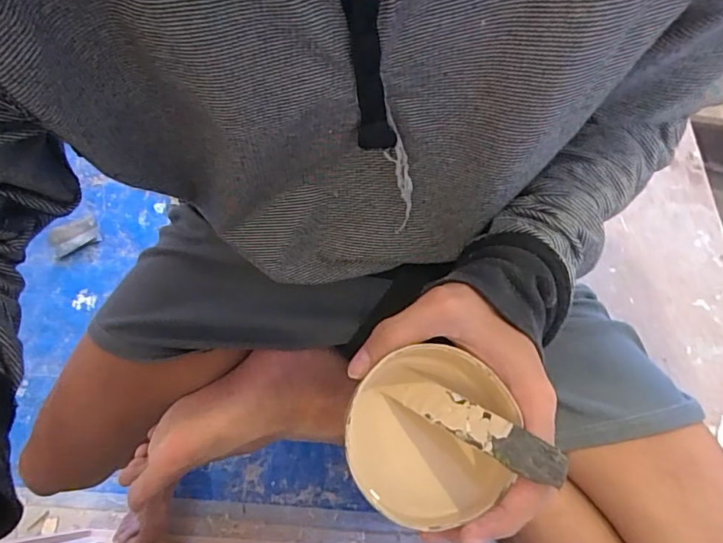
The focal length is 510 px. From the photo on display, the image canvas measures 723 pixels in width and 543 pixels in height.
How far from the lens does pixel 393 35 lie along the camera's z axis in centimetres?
26.6

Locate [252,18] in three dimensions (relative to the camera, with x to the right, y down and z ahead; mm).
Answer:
(-53, -123, 245)

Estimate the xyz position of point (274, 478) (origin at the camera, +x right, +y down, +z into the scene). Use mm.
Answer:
(-179, 422, 1052)

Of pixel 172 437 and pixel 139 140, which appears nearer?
pixel 139 140

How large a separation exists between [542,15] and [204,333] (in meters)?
0.366

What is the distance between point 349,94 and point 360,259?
145mm

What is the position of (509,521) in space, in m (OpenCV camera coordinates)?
(0.065, 0.110, 0.236)

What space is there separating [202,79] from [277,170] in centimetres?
9.3

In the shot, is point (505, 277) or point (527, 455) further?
point (505, 277)

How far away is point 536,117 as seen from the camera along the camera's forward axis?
28.3cm

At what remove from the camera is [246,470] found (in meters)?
1.055

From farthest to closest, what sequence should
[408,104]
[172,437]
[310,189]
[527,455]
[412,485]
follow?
[172,437] > [310,189] > [408,104] > [412,485] > [527,455]

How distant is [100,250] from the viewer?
1.241 meters

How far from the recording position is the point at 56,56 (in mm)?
251

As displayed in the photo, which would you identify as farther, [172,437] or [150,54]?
[172,437]

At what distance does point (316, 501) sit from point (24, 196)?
90.6 cm

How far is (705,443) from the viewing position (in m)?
0.431

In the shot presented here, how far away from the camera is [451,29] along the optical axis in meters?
0.263

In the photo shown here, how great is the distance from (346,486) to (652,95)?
3.053ft

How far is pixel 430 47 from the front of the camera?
27.3cm

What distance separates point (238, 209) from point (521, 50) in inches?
8.51

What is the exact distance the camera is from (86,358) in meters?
0.505

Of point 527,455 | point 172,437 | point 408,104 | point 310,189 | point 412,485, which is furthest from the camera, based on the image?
point 172,437
